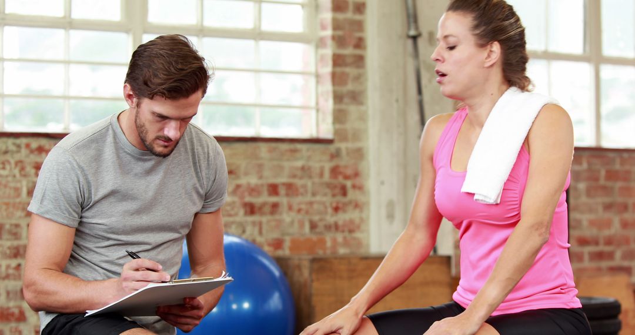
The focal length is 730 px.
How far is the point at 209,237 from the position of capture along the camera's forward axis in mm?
2145

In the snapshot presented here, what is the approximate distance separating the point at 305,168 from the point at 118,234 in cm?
234

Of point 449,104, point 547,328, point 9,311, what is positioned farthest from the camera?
point 449,104

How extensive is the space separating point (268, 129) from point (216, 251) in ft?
7.07

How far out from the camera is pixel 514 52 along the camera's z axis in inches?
74.3

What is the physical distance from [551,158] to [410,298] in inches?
85.7

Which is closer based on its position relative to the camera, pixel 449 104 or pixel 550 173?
pixel 550 173

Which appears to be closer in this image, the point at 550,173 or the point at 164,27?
the point at 550,173

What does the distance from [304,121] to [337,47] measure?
1.57 feet

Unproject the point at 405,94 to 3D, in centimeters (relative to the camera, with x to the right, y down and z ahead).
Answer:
(52, -43, 434)

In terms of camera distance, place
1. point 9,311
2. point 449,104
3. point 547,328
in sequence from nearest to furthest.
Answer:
point 547,328 → point 9,311 → point 449,104

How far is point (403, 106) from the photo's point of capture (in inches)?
171

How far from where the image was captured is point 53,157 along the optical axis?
1.85m

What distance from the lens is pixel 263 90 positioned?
427 centimetres

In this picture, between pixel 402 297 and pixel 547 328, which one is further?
pixel 402 297

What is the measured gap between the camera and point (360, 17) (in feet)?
14.2

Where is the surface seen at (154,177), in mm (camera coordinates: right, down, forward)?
(-438, 28, 1964)

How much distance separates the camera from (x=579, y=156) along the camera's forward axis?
4910 mm

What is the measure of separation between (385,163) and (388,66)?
1.88 ft

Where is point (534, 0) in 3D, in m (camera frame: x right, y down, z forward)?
(1.47, -1.13, 4.95)

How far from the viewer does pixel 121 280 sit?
67.6 inches

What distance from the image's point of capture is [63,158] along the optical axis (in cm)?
185

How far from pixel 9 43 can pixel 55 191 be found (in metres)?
2.29
